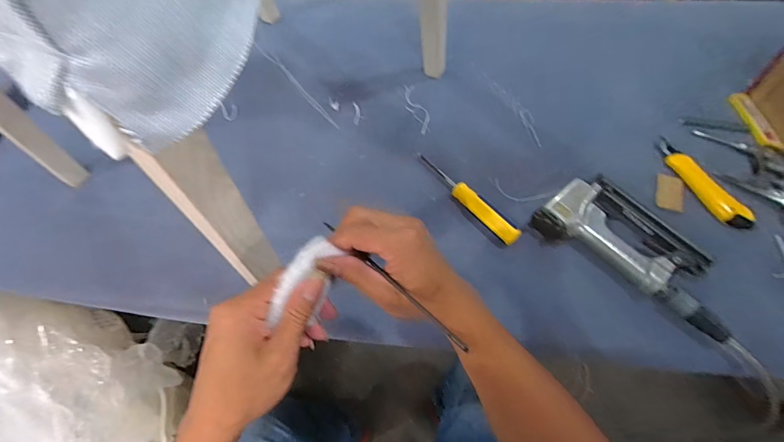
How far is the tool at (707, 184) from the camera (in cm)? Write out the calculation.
Edge pixels: (656, 145), (751, 228)
Actual size parallel to the image plane ≈ 18.2 cm
Size in pixels = √((751 - 656)² + (228 - 145)²) = 126 px
Focal length ≈ 370 px
Distance from the camera = focal length × actual size / size in pixels = 370 × 18.2 / 126 = 53.4 cm
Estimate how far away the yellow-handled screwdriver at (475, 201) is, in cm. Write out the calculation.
Edge pixels: (419, 156), (516, 241)
Actual size parallel to the image plane ≈ 18.9 cm
Size in pixels = √((516 - 419)² + (241 - 156)²) = 129 px
Distance from the camera = focal length × actual size / size in pixels = 370 × 18.9 / 129 = 54.2 cm
